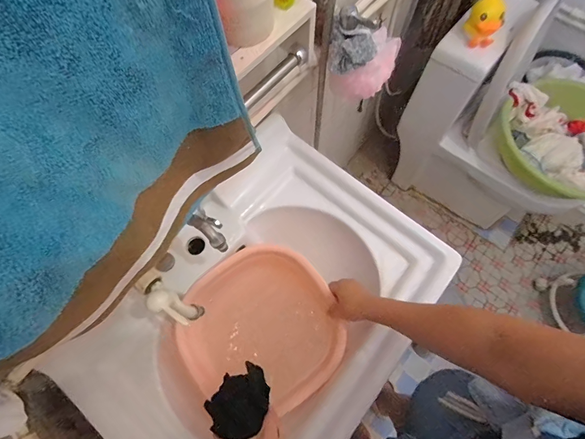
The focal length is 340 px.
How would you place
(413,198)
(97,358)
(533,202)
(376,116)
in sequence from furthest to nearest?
(413,198), (376,116), (533,202), (97,358)

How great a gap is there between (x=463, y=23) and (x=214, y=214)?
0.839m

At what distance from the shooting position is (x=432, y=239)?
64.8 centimetres

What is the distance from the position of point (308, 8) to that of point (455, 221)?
1.351 m

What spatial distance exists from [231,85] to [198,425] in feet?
1.764

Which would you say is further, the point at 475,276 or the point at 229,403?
the point at 475,276

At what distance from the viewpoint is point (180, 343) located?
0.612 meters

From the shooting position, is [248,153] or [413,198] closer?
[248,153]

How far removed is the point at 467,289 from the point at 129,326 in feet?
4.259

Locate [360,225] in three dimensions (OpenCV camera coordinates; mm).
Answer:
(135, 11, 677)

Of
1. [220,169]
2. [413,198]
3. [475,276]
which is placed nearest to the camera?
[220,169]

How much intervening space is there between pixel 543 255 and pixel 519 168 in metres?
0.655

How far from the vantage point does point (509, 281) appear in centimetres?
144.1

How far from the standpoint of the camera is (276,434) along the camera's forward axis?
0.468m

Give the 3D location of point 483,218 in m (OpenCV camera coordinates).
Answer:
(0.822, -0.004, 1.465)

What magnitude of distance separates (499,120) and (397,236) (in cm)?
70.2

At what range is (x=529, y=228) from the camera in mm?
1513

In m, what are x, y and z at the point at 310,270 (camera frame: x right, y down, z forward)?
(0.033, 0.094, 0.638)

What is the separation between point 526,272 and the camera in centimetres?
145.4

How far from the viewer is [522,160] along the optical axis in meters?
1.051

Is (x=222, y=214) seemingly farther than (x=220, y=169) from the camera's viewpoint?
Yes

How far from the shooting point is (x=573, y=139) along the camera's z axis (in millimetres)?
1092

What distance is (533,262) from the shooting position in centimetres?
147.7
